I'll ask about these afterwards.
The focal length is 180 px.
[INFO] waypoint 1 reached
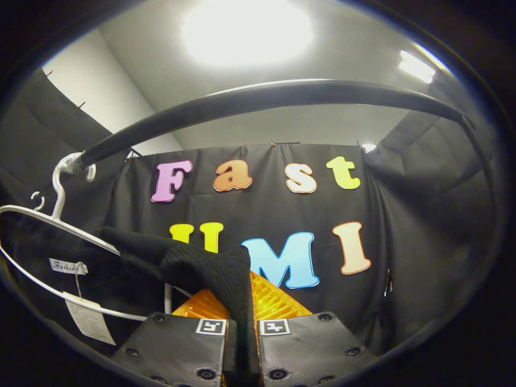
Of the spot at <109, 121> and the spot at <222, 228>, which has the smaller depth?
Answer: spot at <222, 228>
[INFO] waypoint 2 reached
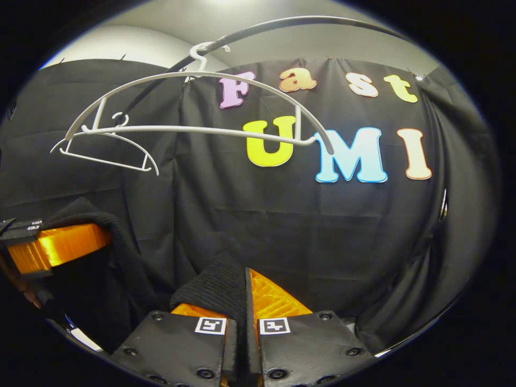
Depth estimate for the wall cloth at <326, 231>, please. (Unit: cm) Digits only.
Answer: 74.1
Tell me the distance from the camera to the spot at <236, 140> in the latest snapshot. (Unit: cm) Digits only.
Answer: 93.9
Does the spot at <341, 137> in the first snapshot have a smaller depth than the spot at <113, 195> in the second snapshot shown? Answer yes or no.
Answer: No.
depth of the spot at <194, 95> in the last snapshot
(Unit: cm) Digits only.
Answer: 104.6
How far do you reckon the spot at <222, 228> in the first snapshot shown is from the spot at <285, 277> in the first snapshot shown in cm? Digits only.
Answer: 39.5
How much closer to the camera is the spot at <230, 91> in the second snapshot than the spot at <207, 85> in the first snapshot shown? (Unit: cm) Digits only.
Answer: 75.1
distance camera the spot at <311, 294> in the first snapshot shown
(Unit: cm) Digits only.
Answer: 58.6
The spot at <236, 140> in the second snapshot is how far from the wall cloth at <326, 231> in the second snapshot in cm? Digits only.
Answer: 72.4
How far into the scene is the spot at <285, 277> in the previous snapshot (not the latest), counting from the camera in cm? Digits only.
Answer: 64.6
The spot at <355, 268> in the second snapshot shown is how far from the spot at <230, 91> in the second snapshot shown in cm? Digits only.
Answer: 137.4
